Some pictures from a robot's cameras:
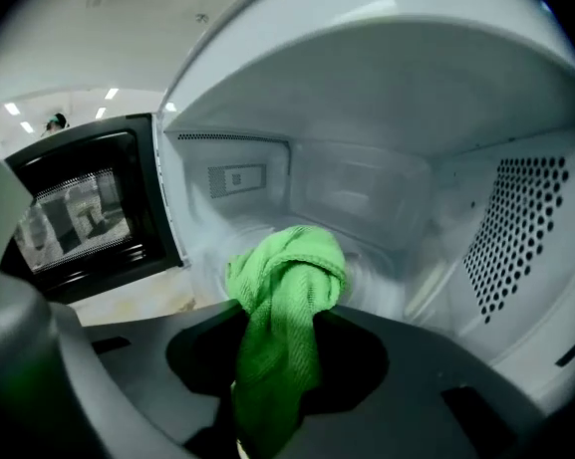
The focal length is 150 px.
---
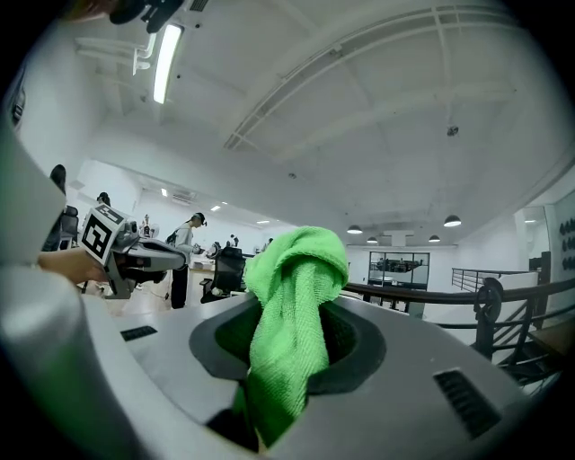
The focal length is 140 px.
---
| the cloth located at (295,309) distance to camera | 3.1 inches. |
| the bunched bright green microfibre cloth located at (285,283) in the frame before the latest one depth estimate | 3.2 inches. |
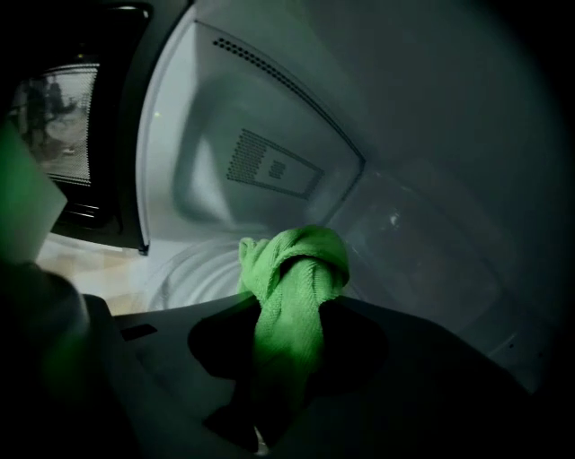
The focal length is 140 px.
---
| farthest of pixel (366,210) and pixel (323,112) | Pixel (366,210). |
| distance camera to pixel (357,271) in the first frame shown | 8.4 inches. |
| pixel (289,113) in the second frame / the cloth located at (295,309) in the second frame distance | 115.8 inches. |
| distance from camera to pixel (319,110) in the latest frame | 4.0 inches. |
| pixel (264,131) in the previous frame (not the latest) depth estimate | 99.3 inches. |
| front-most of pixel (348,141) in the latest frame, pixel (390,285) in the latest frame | Pixel (348,141) in the latest frame. |
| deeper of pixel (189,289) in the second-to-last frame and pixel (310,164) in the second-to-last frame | Pixel (310,164) in the second-to-last frame. |
